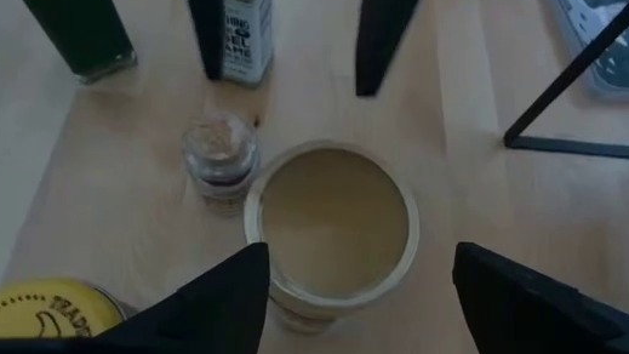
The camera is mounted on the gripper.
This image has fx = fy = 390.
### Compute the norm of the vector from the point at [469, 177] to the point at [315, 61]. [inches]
approx. 5.7 inches

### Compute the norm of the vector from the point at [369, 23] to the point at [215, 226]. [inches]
approx. 6.5 inches

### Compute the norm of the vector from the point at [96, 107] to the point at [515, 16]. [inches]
approx. 13.8 inches

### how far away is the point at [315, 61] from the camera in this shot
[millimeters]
approx. 306 millimeters

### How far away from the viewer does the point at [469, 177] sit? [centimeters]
approx. 27.1 centimeters

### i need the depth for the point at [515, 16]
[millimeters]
approx. 350 millimeters

